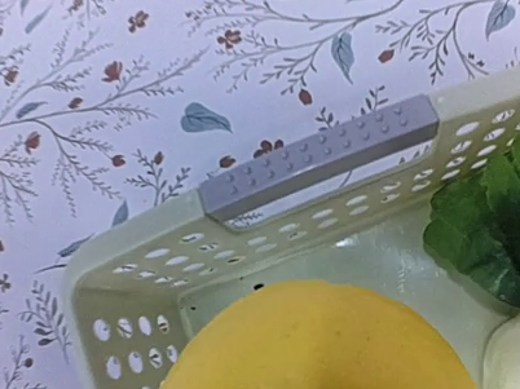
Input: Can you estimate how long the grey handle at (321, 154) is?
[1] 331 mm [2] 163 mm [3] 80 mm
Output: [3]
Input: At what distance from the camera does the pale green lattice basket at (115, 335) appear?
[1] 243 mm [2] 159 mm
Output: [2]
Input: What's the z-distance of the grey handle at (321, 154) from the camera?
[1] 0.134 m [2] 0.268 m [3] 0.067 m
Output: [1]
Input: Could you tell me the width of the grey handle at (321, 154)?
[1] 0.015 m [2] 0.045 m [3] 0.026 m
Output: [1]
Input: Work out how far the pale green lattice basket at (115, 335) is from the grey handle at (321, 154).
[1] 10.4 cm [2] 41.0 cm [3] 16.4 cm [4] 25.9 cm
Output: [1]
